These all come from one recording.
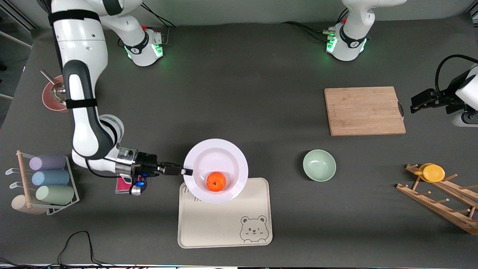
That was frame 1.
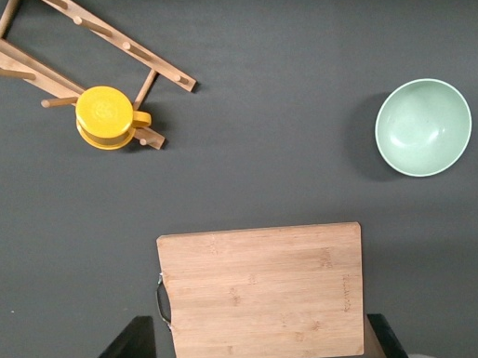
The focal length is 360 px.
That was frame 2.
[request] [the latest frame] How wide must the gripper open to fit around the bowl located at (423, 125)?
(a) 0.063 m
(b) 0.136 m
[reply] (b) 0.136 m
